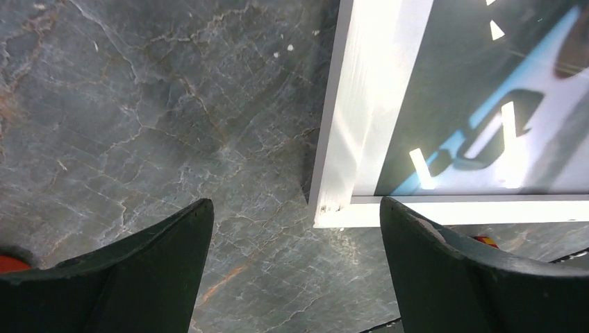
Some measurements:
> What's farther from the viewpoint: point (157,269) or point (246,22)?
point (246,22)
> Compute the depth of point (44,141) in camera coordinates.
15.1 centimetres
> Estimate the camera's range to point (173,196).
18.3 centimetres
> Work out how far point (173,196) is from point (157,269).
9.9 centimetres
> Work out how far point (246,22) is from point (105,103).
8.0 centimetres
